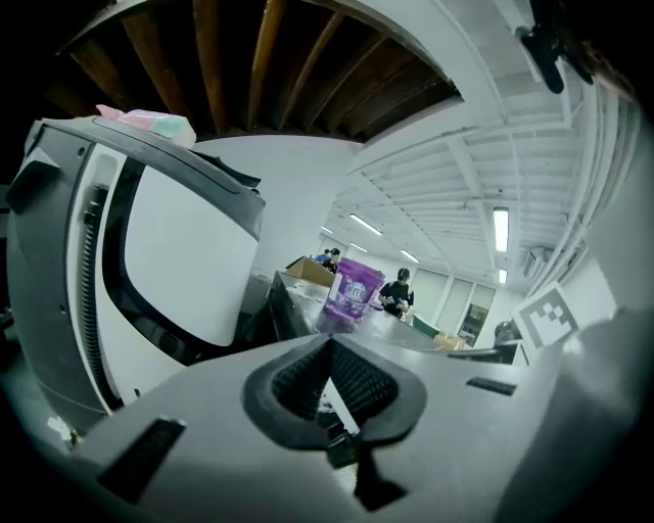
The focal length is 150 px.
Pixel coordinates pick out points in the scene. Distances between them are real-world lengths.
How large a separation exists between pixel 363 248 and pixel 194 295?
202.58 inches

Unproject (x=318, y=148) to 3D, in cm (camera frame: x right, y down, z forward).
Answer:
(-9.9, -119.6, 144.6)

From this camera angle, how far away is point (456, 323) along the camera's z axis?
3970mm

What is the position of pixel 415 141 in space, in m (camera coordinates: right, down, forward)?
(0.850, -1.146, 1.153)

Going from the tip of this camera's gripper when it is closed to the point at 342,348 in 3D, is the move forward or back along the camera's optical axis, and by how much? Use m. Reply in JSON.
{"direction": "back", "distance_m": 0.019}

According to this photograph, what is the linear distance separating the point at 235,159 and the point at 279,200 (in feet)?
1.853

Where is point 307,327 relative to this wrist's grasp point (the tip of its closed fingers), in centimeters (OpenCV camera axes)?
(-4.8, 7.9, 17.4)

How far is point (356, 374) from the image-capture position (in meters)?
0.077

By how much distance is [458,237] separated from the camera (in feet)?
9.010

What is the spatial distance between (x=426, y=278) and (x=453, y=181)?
4.207 metres

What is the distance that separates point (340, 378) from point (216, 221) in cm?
28.1

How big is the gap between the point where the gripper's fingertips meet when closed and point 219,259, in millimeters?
257

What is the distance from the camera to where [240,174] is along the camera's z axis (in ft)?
1.269

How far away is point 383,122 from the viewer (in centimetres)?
124.8

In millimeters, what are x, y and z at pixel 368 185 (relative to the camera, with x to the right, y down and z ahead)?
(766, -1394, 2675)

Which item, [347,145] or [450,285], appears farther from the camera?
[450,285]

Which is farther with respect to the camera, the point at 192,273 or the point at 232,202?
the point at 232,202

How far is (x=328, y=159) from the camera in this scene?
1.545m

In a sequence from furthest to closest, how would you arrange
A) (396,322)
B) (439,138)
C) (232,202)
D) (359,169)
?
(359,169)
(439,138)
(396,322)
(232,202)

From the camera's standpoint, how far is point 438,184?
1804mm

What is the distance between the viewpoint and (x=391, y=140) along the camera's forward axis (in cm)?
128.5

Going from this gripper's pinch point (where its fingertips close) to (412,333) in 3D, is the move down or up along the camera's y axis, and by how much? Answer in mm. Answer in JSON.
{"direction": "down", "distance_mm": 243}

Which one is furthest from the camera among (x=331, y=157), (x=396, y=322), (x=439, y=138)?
(x=331, y=157)

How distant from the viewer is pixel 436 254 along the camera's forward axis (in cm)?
399.4

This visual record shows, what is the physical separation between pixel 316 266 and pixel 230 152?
129.0 cm

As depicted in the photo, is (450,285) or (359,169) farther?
(450,285)

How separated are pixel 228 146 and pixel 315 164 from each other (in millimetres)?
875
